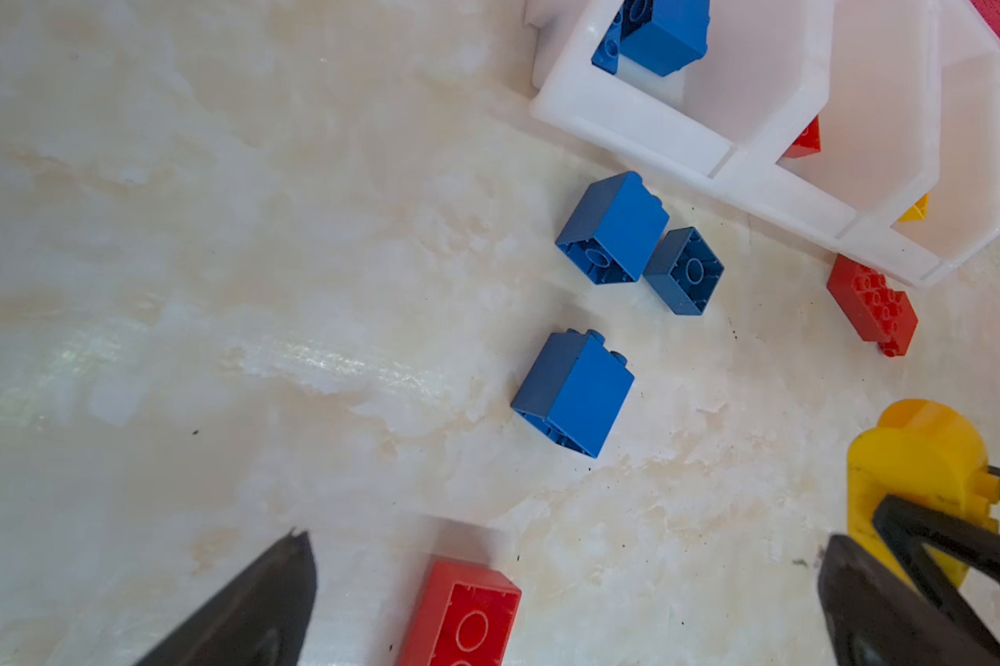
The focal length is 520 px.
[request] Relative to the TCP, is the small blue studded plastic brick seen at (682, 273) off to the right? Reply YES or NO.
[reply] YES
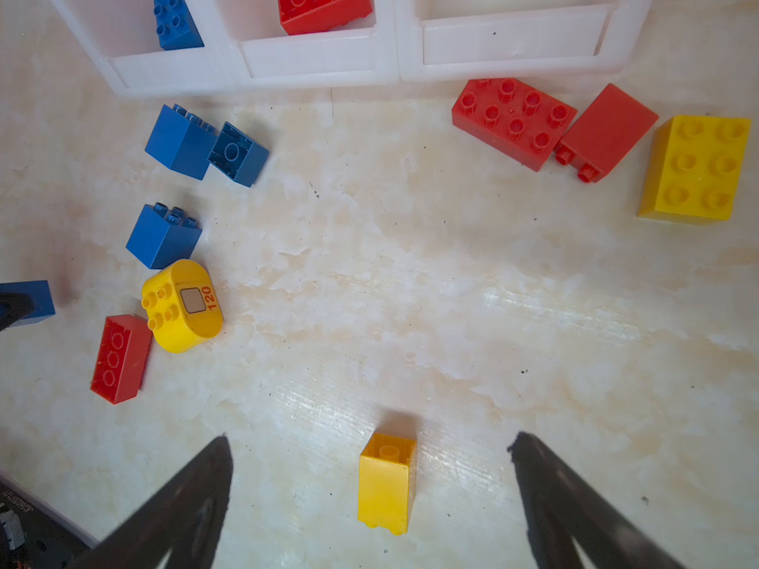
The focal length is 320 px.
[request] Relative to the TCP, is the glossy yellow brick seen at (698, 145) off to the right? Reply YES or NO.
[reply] YES
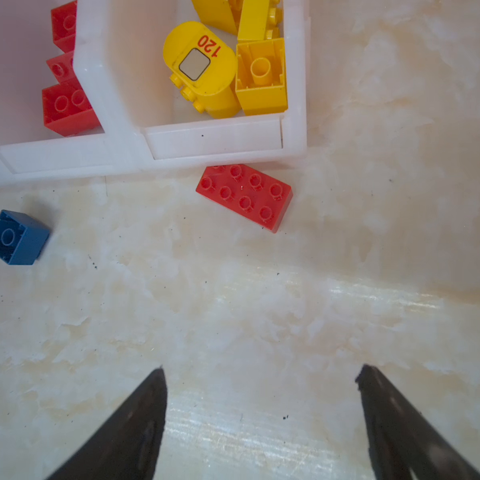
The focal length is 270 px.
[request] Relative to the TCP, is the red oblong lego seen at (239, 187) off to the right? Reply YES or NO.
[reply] NO
